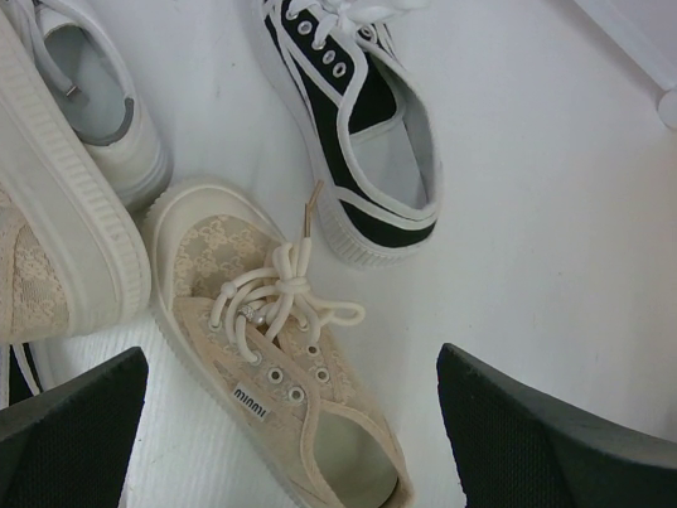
**Question:** To keep the white sneaker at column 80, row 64 from colliding with the beige shoe at column 240, row 314, which sideways direction in the image should it not be moved, right or left?
1: left 2: right
**Answer:** 2

**Question:** To tow the white sneaker toward the nearer side edge of the picture, do you pull it right?
1: no 2: yes
**Answer:** 1

**Question:** Treated as a south-up map, would the black-and-white shoe at column 320, row 43 lie to the north of the beige shoe at column 240, row 314?
1: yes 2: no
**Answer:** 2

